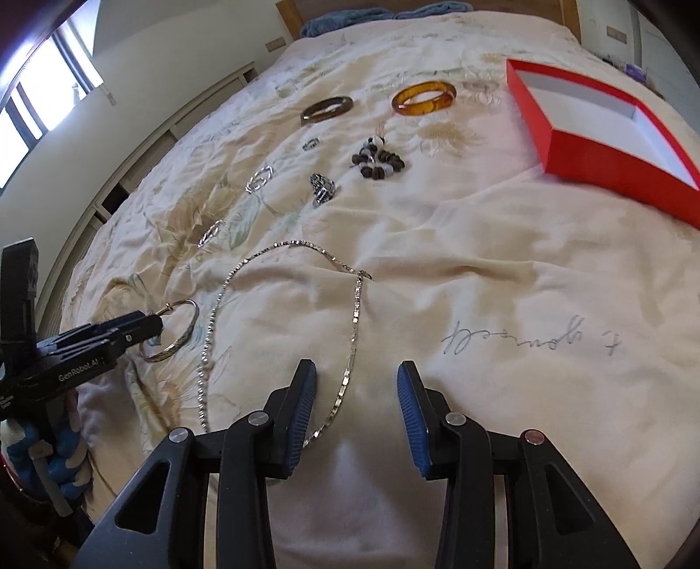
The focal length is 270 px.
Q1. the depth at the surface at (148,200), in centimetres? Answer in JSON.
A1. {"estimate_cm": 40.0}

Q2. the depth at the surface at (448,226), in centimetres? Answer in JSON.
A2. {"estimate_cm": 15.4}

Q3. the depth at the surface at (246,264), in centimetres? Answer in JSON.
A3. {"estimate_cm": 18.8}

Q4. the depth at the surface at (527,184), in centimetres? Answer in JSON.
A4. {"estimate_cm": 15.1}

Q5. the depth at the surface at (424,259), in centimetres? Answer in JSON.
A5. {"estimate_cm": 14.8}

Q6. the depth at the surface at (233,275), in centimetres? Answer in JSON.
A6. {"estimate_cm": 18.5}

